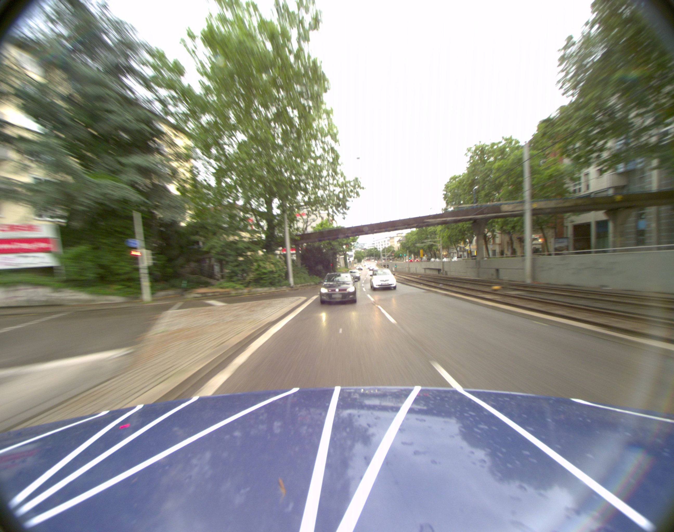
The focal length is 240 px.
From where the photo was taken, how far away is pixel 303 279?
22.6 meters

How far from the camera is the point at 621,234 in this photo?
22.0 metres

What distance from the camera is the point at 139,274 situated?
578 inches

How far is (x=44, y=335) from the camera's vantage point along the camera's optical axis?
6959mm

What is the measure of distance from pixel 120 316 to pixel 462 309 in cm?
1386

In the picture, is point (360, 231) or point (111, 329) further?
point (360, 231)

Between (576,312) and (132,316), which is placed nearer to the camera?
(576,312)

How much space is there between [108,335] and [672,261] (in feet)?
64.8

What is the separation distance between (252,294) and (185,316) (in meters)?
8.49

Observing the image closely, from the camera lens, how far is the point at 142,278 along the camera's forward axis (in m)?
15.0

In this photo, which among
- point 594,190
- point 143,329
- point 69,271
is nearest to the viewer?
point 143,329

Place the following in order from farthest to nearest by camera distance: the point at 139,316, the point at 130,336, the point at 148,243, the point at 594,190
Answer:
1. the point at 594,190
2. the point at 148,243
3. the point at 139,316
4. the point at 130,336

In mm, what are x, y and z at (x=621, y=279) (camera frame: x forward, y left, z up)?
(11034, -13204, -525)

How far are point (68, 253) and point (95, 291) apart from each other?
226cm

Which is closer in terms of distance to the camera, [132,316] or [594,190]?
[132,316]

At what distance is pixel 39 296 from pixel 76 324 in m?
6.60

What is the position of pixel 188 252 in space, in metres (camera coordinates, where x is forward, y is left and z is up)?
(19.66, 12.41, 1.32)

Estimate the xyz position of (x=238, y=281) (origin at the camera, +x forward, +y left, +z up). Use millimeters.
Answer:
(17618, 7404, -983)

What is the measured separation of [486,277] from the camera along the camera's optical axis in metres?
23.1

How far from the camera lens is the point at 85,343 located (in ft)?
19.7

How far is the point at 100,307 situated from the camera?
40.6ft

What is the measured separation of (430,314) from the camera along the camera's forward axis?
318 inches

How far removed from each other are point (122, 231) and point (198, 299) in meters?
5.91
